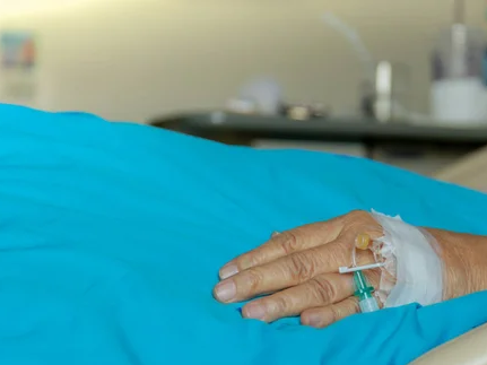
**What's the camera depth reading for the white medical tape near (407, 264)? I need it in feet. Digits only.**
4.3

**From this vantage point, how far off is the surface at (130, 161)? I need it in feet. Digits only.**
4.6

**Which is nearer to the camera, would you say: the surface at (208, 36) or the surface at (147, 252)?**
surface at (147, 252)

**depth from camera for the surface at (372, 250)
I need it in feet. Digits only.**
4.3

**In the actual world, the surface at (372, 250) is how far from the surface at (208, 36)? I need it in feet. Digits only.**
5.2

